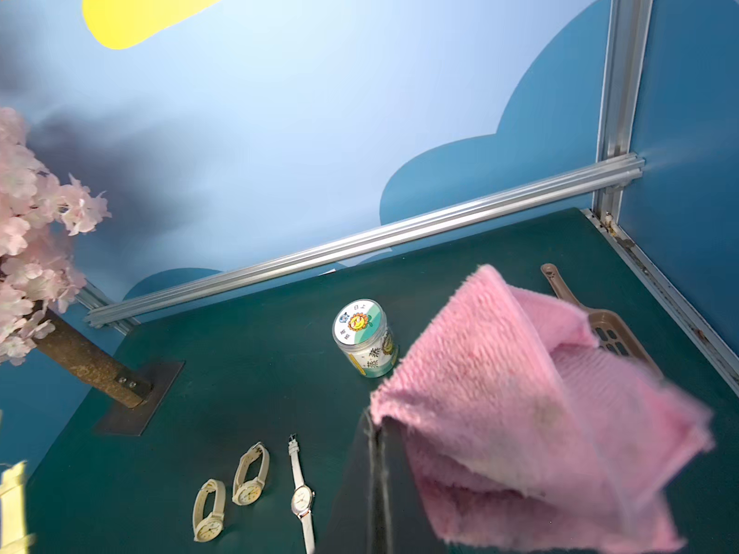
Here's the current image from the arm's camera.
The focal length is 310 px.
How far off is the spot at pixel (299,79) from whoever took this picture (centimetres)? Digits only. 47.5
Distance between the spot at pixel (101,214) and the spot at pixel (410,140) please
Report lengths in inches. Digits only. 20.2
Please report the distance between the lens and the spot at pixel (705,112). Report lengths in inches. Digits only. 13.3
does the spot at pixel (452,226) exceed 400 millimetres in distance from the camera yes
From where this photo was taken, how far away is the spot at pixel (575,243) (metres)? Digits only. 0.545
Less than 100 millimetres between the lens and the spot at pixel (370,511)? yes
